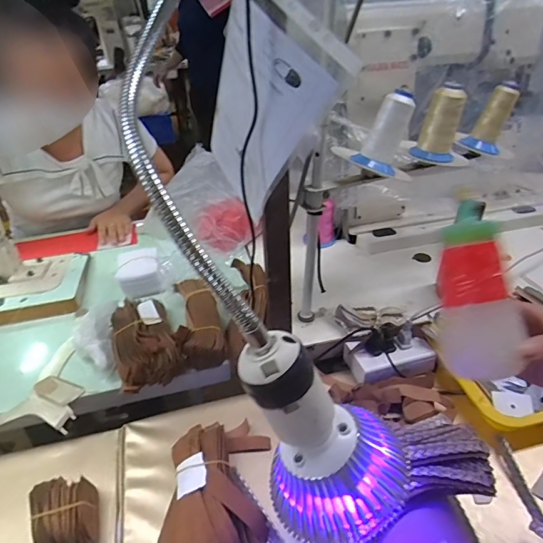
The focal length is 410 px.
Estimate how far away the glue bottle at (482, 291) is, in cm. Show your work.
Edge pixels: (478, 202), (478, 381)
Physical size ≈ 14.5 cm
Apparent size = 381 - 202 = 179 px
Distance = focal length · physical size / apparent size = 410 · 14.5 / 179 = 33.2 cm
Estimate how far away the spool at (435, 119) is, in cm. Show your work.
Edge pixels: (446, 82), (433, 164)
Physical size ≈ 13.3 cm
Apparent size = √((446 - 433)² + (164 - 82)²) = 83 px
Distance = focal length · physical size / apparent size = 410 · 13.3 / 83 = 65.7 cm
